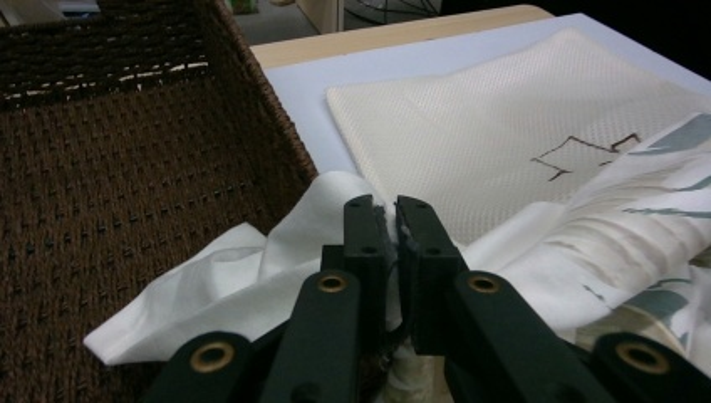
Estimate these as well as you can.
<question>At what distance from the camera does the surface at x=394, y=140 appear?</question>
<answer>That's 0.335 metres.</answer>
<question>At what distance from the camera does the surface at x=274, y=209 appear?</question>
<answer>That's 0.254 metres.</answer>
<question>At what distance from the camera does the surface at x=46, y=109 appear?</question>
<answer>That's 0.330 metres.</answer>
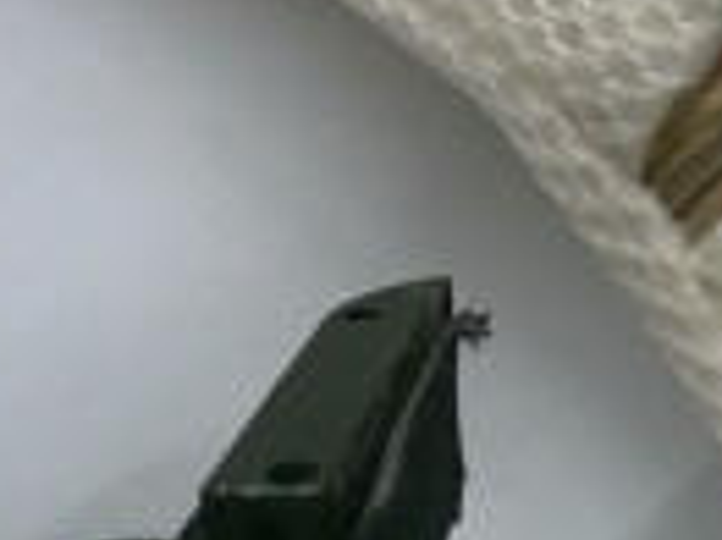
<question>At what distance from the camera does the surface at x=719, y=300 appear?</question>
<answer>That's 0.110 metres.</answer>
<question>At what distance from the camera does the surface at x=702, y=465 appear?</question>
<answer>That's 0.138 metres.</answer>
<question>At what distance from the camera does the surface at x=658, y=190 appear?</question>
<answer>That's 0.109 metres.</answer>
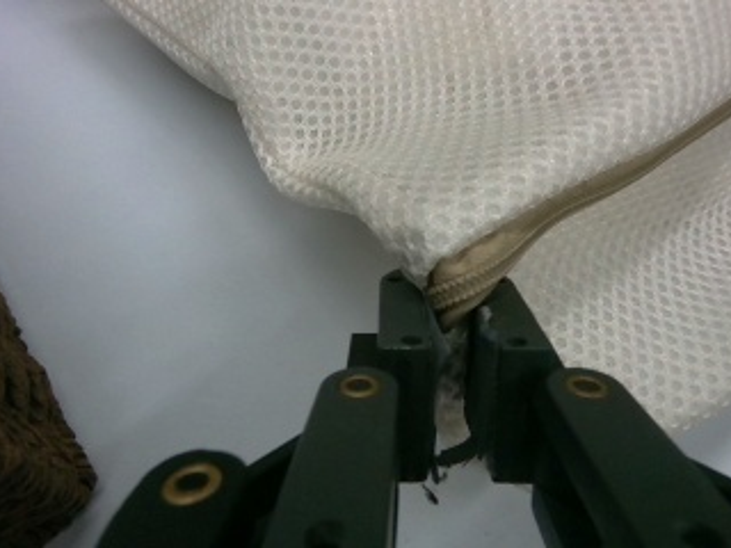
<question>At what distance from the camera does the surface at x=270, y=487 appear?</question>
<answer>That's 0.064 metres.</answer>
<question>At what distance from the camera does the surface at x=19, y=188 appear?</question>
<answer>That's 0.171 metres.</answer>
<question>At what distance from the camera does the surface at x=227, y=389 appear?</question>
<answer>That's 0.139 metres.</answer>
